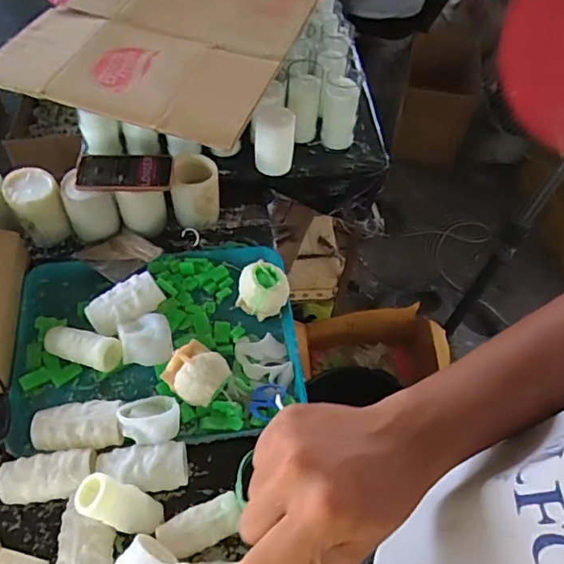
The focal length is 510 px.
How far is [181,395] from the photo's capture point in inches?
28.22

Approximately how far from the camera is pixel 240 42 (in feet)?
3.152

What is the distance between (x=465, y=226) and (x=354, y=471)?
1.855 meters

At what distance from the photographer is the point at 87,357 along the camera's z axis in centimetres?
73.3

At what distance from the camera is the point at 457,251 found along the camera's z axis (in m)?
1.820

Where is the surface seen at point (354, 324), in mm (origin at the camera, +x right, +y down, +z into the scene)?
(203, 127, 1429)

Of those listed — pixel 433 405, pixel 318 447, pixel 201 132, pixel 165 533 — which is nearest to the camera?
pixel 318 447

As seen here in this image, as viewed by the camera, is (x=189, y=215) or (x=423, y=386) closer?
(x=423, y=386)

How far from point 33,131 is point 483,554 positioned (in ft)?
5.738

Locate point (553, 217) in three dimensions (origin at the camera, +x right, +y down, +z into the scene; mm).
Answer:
(846, -189, 1634)

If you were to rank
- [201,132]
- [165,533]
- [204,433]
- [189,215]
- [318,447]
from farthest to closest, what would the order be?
[189,215]
[201,132]
[204,433]
[165,533]
[318,447]

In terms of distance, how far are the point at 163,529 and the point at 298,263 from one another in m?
0.804

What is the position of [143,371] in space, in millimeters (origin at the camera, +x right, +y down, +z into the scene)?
(-215, 142, 767)

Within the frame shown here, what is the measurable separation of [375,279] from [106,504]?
1301mm

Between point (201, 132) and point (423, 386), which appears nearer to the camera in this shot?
point (423, 386)

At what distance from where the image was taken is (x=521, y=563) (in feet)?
0.842

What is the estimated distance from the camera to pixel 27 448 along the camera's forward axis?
2.257 feet

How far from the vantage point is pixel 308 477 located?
0.249m

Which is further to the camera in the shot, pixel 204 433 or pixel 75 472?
pixel 204 433

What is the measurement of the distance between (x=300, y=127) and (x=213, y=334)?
1.481 feet

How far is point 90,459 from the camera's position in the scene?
0.649 m

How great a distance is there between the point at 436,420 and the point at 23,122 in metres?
1.678

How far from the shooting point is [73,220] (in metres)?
0.870
